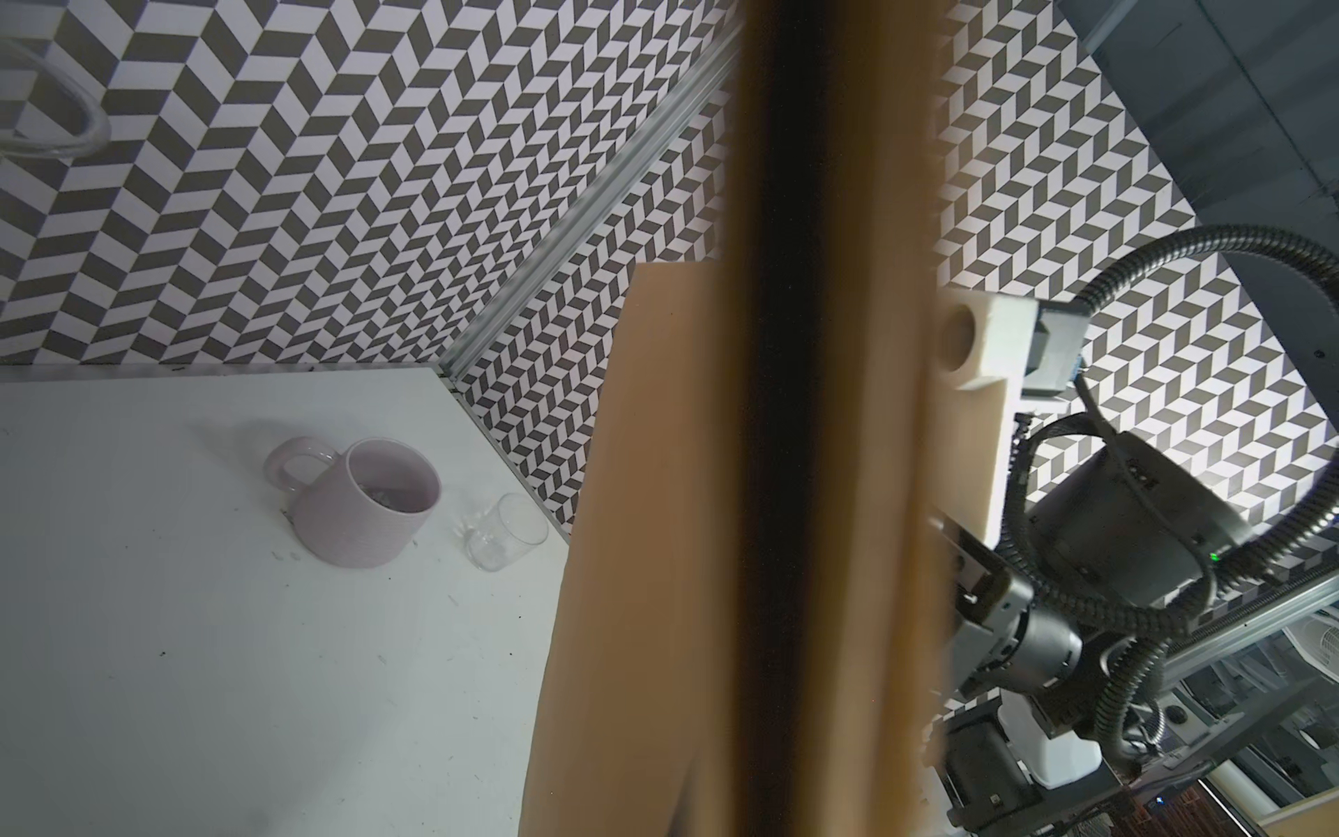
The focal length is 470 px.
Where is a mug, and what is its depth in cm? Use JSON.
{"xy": [360, 513], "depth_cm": 43.7}
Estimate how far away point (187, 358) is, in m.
0.457
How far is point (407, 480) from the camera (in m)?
0.505
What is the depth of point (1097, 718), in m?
0.217
